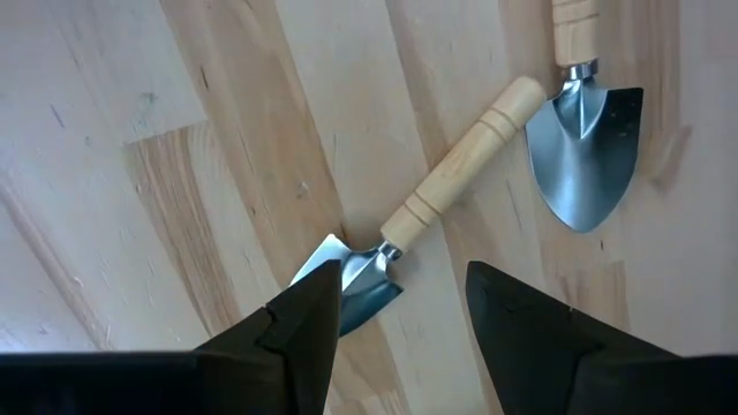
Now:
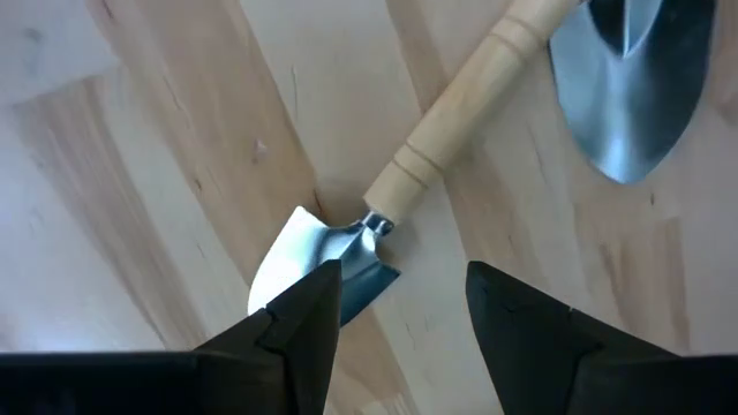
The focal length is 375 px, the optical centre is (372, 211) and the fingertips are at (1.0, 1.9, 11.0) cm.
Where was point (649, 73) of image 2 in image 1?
[596, 150]
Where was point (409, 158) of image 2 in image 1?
[416, 203]
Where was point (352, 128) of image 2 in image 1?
[375, 177]
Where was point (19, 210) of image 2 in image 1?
[116, 225]
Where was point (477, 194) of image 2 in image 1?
[467, 233]
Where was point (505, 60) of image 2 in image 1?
[491, 139]
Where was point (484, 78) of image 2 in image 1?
[475, 151]
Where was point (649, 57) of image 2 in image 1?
[596, 140]
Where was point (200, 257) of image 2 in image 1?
[248, 270]
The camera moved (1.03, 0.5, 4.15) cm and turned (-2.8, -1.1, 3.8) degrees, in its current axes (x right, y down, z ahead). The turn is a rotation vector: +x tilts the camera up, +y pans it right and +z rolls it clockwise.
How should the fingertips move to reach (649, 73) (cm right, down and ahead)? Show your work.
In image 1: (596, 150)
Lens distortion: small
With the camera's turn undone = (596, 150) rotated by (2.8, 1.1, -3.8) degrees = (603, 115)
Disparity in x = 603 - 649 = -46 px
Pixels from centre = 603 - 372 = 231 px
Depth = (focal length · move right - pixels from centre · move ahead) / disparity = (375 · 1.03 - 231 · 4.15) / (-46) = (386.25 - 958.65) / (-46) = -572.4 / (-46) = 12.4 cm
Right of the camera ≈ 9.3 cm
Down from the camera ≈ -4.7 cm
Offset = (right, down, depth) - fingertips = (9.3, -4.7, 12.4) - (1.0, 1.9, 11.0) = (8.3, -6.6, 1.4) cm
Between the fingers? no
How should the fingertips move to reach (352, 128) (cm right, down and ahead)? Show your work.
In image 1: (375, 177)
Lens distortion: small
With the camera's turn undone = (375, 177) rotated by (2.8, 1.1, -3.8) degrees = (379, 158)
Disparity in y = 158 - 128 = 30 px
Pixels from centre = 158 - 211 = -53 px
Depth = (focal length · move down - pixels from centre · move ahead) / disparity = (375 · 0.5 - (-53) · 4.15) / 30 = (187.5 - (-219.95)) / 30 = 407.45 / 30 = 13.6 cm
Right of the camera = (x - centre x) · depth / focal length = (352 - 372) · 13.6 / 375 = -0.7 cm
Down from the camera = (y - centre y) · depth / focal length = (128 - 211) · 13.6 / 375 = -3.0 cm
Offset = (right, down, depth) - fingertips = (-0.7, -3.0, 13.6) - (1.0, 1.9, 11.0) = (-1.7, -4.9, 2.6) cm
Between the fingers? no
